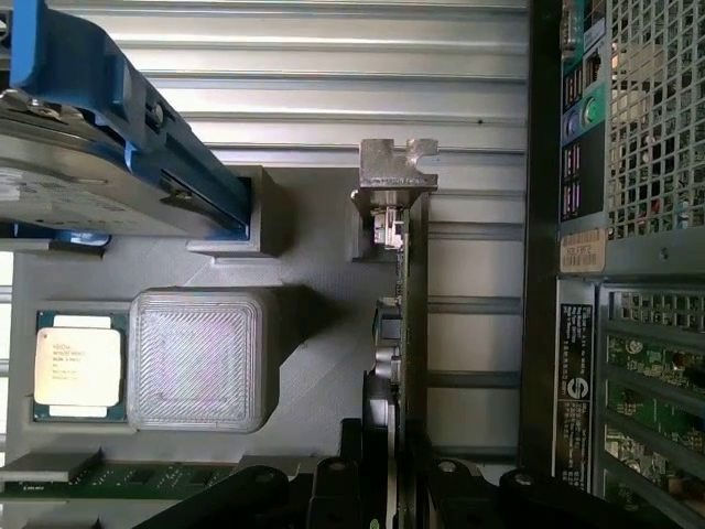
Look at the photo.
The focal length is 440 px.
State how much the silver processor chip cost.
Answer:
Can't tell from the photo.
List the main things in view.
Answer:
Processor chip, clear plastic box, blue-framed drive, circuit boards, computer case, gripper
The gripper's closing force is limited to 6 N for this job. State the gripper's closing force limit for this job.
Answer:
The closing force limit is 6 N.
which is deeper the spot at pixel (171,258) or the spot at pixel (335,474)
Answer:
spot at pixel (171,258)
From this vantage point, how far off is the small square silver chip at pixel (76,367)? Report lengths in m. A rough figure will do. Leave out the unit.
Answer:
0.21
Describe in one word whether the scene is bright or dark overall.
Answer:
Bright
